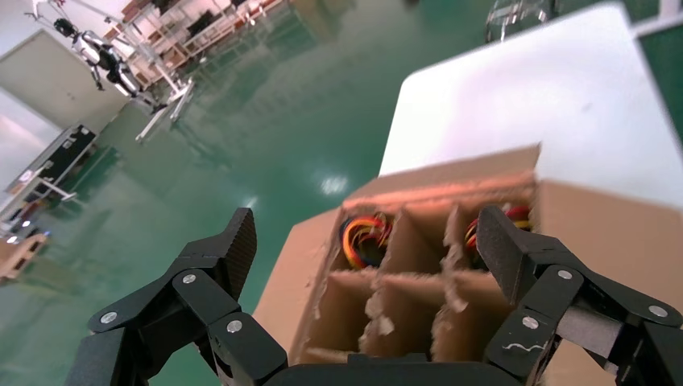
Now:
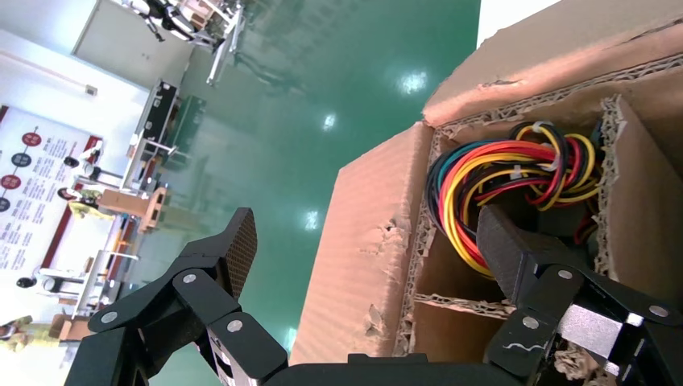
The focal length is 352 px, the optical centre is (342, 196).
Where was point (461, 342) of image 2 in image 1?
[342, 300]
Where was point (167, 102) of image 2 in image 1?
[79, 146]
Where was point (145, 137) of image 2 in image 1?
[41, 176]
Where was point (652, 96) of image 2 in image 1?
[410, 211]
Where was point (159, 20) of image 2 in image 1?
[106, 71]
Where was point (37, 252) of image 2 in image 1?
out of view
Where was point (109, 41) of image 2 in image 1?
[32, 72]
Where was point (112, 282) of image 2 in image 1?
out of view
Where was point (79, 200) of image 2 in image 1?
out of view
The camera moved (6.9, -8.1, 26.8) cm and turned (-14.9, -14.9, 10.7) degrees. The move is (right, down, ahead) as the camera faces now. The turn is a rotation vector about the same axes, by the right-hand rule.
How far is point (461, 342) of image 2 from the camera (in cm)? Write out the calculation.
Same point in image 1: (342, 300)
Lens distortion: small
With the camera's turn undone = (342, 300) rotated by (14.9, 14.9, -10.7) degrees = (445, 197)
Parallax in y = 197 − 342 = -145 px
Pixels from centre = 197 − 196 = 1 px
Depth = (focal length × move down − pixels from centre × move ahead) ÷ parallax = (352 × (-8.1) − 1 × 26.8) ÷ (-145) = (-2851.2 − 26.8) ÷ (-145) = -2878 ÷ (-145) = 19.8 cm
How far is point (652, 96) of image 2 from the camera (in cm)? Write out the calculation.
Same point in image 1: (410, 211)
Lens distortion: small
With the camera's turn undone = (410, 211) rotated by (14.9, 14.9, -10.7) degrees = (509, 91)
Parallax in x = 509 − 652 = -143 px
Pixels from centre = 509 − 342 = 167 px
Depth = (focal length × move right − pixels from centre × move ahead) ÷ parallax = (352 × 6.9 − 167 × 26.8) ÷ (-143) = (2428.8 − 4475.6) ÷ (-143) = -2046.8 ÷ (-143) = 14.3 cm
